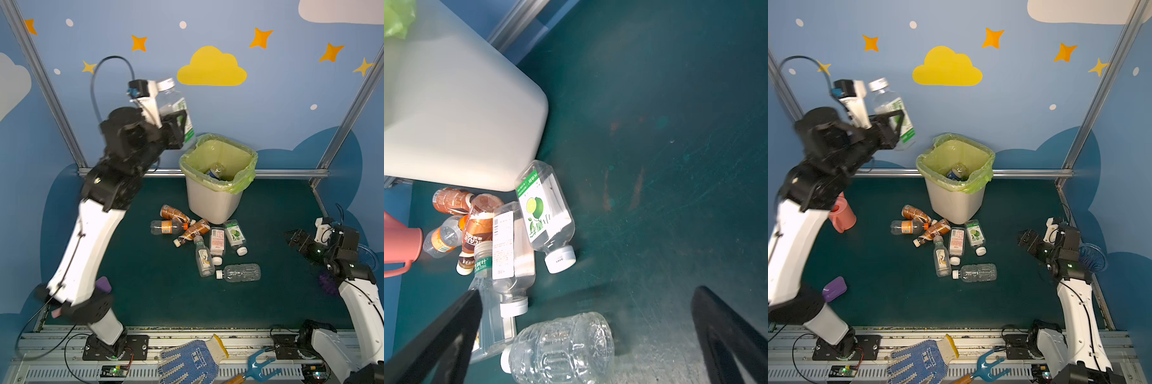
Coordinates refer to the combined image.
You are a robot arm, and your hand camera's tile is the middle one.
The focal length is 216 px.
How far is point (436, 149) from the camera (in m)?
0.266
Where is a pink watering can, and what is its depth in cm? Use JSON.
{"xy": [388, 239], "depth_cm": 58.4}
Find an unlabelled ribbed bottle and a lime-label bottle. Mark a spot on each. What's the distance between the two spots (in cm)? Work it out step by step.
Unlabelled ribbed bottle: pixel (564, 346), depth ≈ 22.5 cm
Lime-label bottle: pixel (544, 213), depth ≈ 30.6 cm
Difference across the image ≈ 12.2 cm
Depth difference = 30.6 - 22.5 = 8.1 cm
Distance = √(difference across the image² + depth difference²) = √(12.2² + 8.1²) = 14.6 cm
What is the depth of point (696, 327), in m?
0.092
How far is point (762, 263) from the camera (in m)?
0.189
